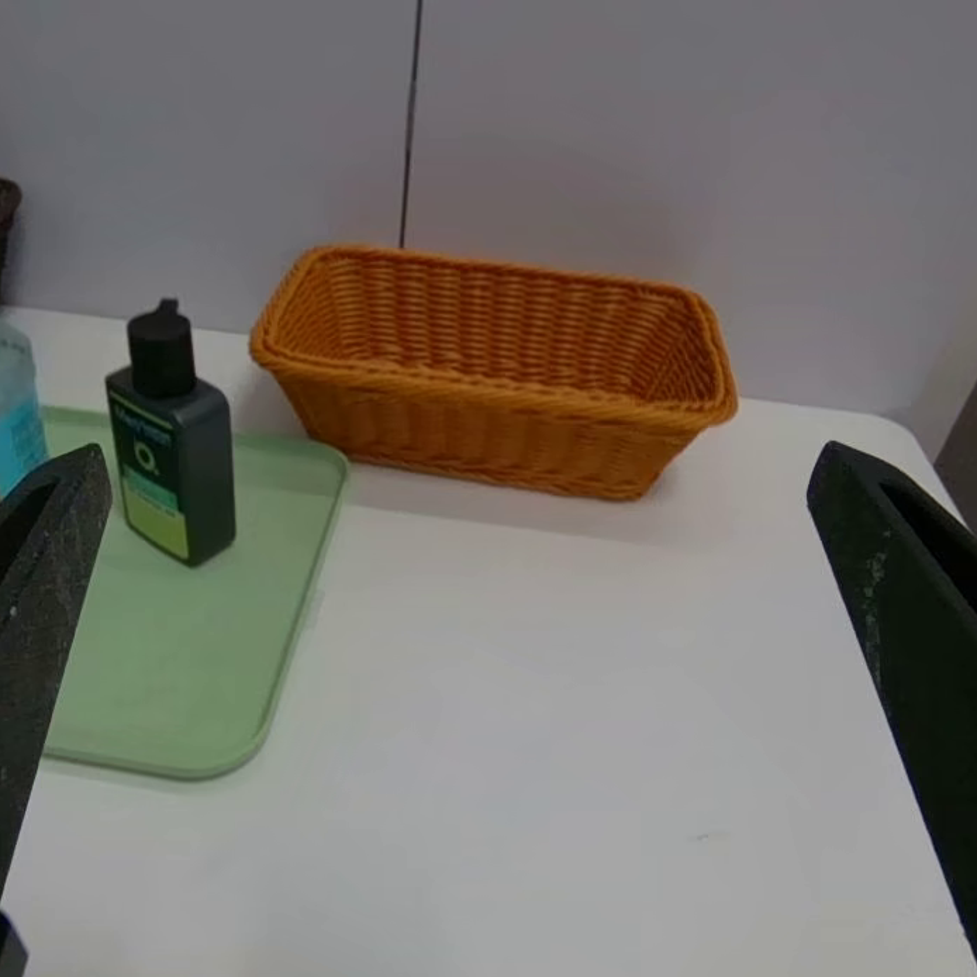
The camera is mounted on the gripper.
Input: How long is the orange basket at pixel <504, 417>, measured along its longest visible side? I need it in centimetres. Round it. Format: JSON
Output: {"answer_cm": 29}
